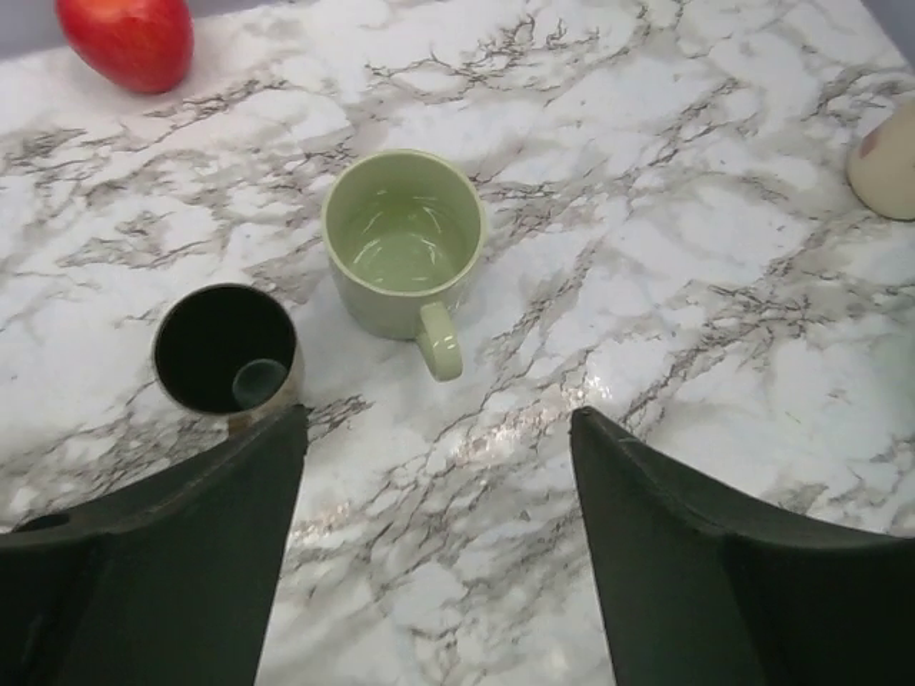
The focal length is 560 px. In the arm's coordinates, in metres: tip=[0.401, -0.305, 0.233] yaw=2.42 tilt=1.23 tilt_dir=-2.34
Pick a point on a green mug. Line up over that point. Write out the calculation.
Green mug: at (402, 215)
Where the gripper would land: (404, 495)
Offset right in the picture ≈ -0.009 m
Offset up in the picture ≈ 0.164 m
Picture right, in the arm's axes = (cos(yaw), sin(yaw)) = (cos(2.42), sin(2.42)) = (-0.751, 0.661)
Picture up, in the arm's axes = (-sin(yaw), cos(yaw)) = (-0.661, -0.751)
Move = offset right * picture right + offset up * picture up = -0.009 * (-0.751, 0.661) + 0.164 * (-0.661, -0.751) = (-0.102, -0.129) m
Goal = tip + move = (0.401, -0.305) + (-0.102, -0.129) = (0.299, -0.434) m
Distance to move = sqrt((-0.102)^2 + (-0.129)^2) = 0.164 m
Already lined up (within 0.02 m)? 0.164 >= 0.02, so no
